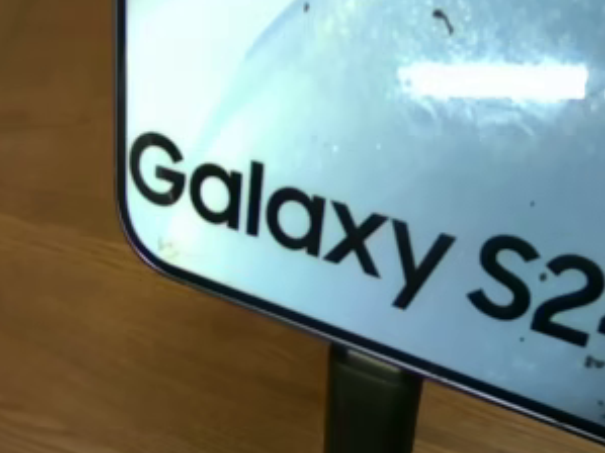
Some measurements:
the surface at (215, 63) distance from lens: 6.7 centimeters
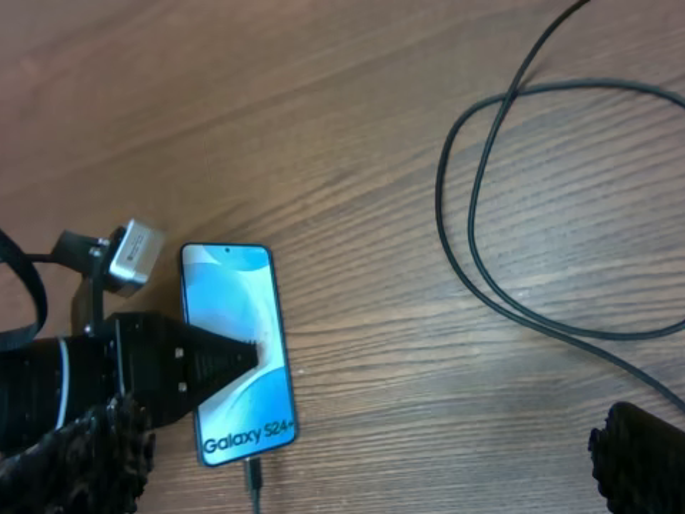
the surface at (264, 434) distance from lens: 36.0 centimeters
